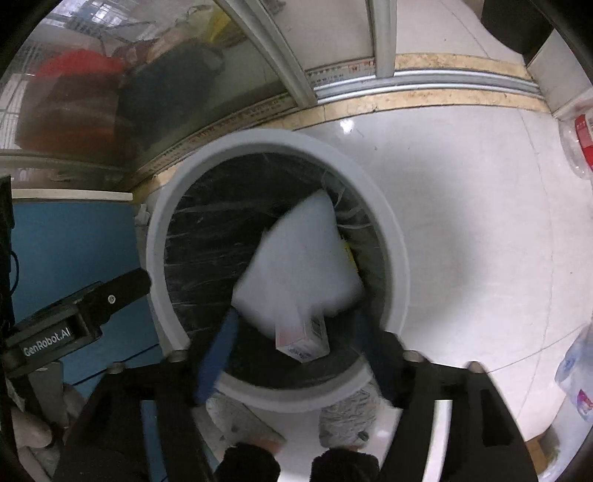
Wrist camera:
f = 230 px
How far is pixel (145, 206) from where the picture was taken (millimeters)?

473 millimeters.

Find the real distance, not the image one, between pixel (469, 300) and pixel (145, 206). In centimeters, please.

69.7 centimeters.

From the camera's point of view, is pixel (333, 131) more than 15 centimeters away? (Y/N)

Y.

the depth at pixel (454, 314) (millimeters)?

298 millimeters.

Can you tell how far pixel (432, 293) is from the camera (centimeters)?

30.9 centimeters.

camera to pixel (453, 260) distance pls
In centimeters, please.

29.5 centimeters.

